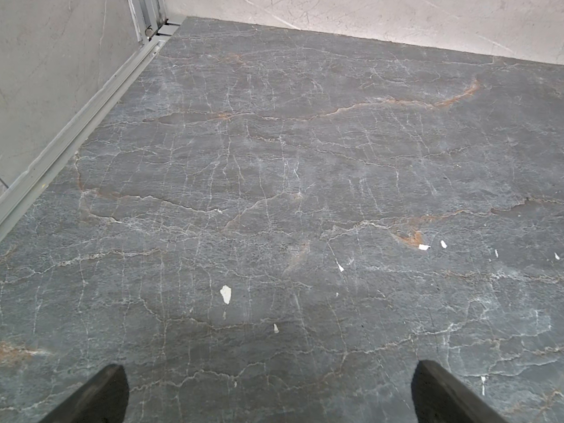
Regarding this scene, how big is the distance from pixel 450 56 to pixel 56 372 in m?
0.439

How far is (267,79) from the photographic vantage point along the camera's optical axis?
0.306 m

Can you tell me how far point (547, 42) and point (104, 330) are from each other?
521 mm

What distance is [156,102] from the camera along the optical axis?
0.275 m

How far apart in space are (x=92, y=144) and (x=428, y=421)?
0.271 meters

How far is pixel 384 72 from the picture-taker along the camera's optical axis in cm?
32.1

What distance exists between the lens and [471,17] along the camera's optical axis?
35.9 cm

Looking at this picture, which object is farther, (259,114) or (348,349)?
(259,114)

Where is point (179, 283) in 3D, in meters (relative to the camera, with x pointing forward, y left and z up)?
(0.172, 0.061, -0.040)

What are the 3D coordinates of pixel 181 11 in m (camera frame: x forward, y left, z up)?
(0.407, 0.139, 0.255)

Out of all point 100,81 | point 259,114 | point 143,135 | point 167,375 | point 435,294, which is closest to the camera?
point 167,375

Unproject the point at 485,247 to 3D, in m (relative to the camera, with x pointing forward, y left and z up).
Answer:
(0.197, -0.132, -0.022)

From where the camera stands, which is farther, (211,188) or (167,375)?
(211,188)

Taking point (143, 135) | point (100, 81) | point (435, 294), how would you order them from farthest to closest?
point (100, 81), point (143, 135), point (435, 294)

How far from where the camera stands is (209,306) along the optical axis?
0.165m

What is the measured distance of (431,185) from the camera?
228 millimetres

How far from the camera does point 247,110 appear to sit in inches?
10.74

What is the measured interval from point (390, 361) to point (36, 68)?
378 millimetres

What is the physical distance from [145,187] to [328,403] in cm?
17.6

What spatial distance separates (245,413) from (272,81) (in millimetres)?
271

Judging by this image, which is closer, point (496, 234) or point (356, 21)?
point (496, 234)

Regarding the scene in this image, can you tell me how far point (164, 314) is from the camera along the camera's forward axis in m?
0.161

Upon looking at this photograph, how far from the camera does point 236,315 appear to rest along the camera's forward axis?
0.163 metres
